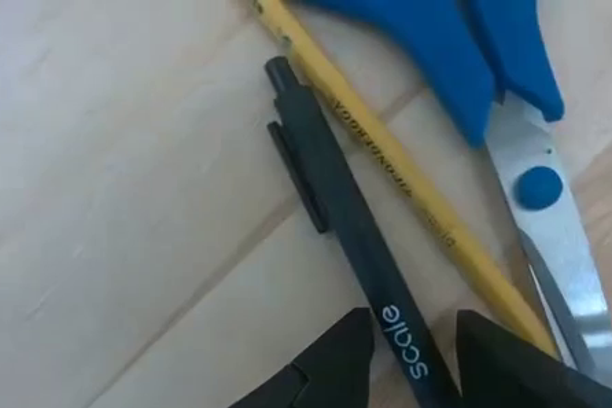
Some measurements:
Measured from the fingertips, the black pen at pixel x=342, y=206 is 1.3 inches away.
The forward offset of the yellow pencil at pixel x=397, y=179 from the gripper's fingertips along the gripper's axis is 0.4 inches.
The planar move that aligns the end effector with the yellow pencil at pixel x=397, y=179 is 0.2 inches to the left and 1.4 inches up.
